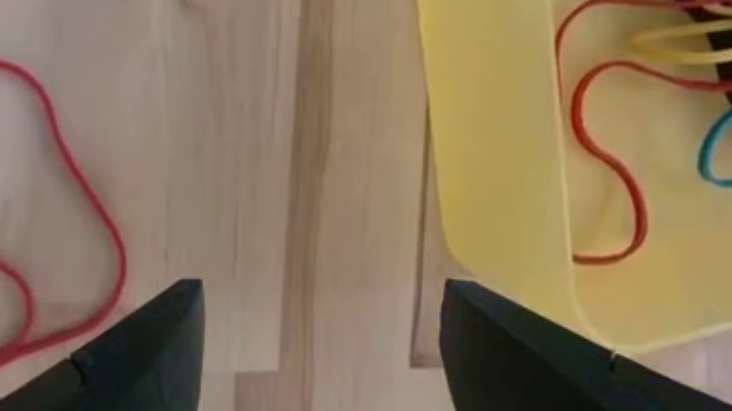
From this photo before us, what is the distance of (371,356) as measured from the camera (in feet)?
0.650

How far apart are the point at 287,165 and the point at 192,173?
29 millimetres

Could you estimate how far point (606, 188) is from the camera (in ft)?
0.753

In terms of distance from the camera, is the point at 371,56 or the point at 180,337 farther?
the point at 371,56

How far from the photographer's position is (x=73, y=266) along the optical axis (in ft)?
0.533

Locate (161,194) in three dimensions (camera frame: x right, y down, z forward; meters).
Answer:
(-0.058, -0.003, 0.171)

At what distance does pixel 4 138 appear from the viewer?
0.507 ft

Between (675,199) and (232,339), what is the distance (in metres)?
0.167

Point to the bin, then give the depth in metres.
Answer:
(488, 192), 0.175 metres

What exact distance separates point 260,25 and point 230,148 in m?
0.037

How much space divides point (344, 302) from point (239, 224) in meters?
0.041

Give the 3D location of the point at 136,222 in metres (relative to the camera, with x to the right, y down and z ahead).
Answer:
(-0.065, 0.005, 0.169)

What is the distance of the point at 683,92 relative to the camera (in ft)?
0.791

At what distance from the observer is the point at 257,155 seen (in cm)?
18.2

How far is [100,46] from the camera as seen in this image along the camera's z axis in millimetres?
164

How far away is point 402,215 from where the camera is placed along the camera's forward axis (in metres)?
0.201

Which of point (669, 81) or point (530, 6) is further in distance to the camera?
point (669, 81)

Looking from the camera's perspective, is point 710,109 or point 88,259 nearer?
point 88,259
